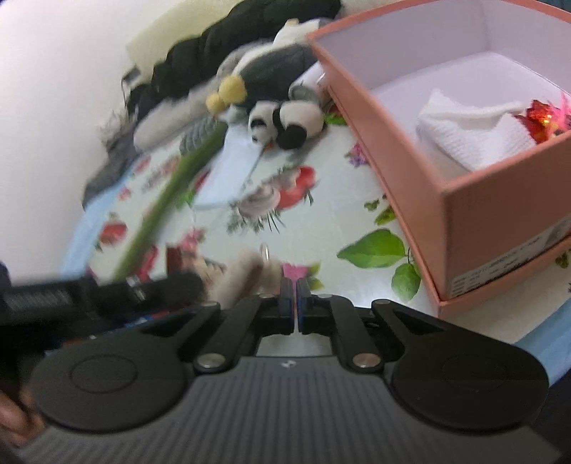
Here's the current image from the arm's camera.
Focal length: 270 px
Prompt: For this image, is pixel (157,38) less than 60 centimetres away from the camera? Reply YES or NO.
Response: NO

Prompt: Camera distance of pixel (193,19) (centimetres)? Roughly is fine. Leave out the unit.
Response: 138

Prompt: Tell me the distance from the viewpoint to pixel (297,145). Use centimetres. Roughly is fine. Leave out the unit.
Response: 32

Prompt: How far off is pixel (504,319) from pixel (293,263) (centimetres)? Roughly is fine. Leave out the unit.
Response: 18

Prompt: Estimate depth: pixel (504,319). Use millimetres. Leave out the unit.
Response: 122

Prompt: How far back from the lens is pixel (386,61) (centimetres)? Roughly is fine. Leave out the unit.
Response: 32

